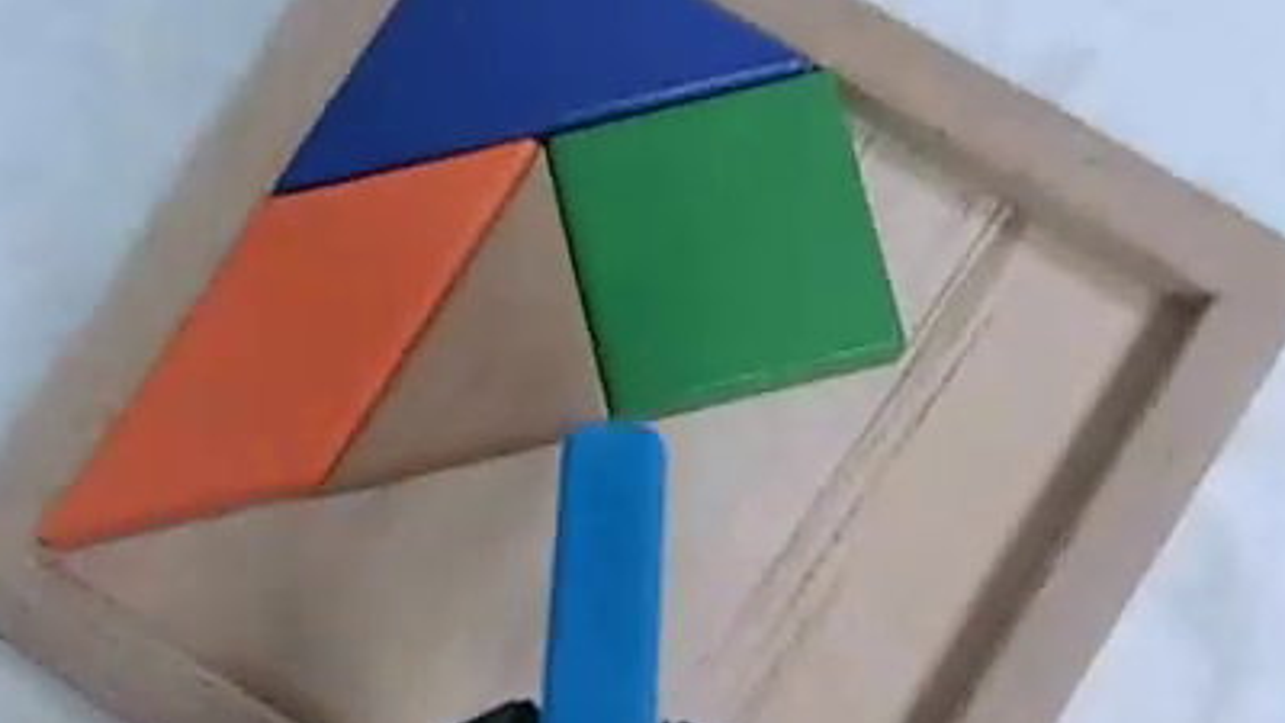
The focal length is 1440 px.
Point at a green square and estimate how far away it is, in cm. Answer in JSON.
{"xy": [717, 252], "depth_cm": 18.0}
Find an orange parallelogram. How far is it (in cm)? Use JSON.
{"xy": [303, 364], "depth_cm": 18.2}
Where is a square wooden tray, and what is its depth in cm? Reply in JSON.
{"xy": [997, 126], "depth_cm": 18.4}
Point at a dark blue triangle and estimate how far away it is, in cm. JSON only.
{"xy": [528, 40], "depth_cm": 18.4}
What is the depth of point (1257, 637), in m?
0.179
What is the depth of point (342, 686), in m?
0.183
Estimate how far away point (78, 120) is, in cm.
19.4
